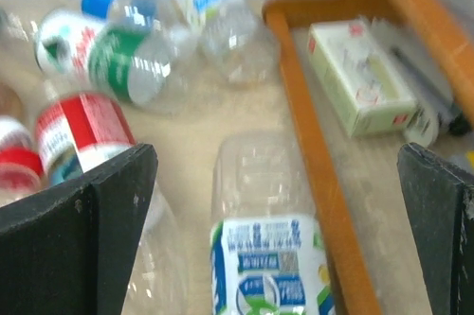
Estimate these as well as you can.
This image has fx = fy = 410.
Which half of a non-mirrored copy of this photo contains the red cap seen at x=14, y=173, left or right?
left
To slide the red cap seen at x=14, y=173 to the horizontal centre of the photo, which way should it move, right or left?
right
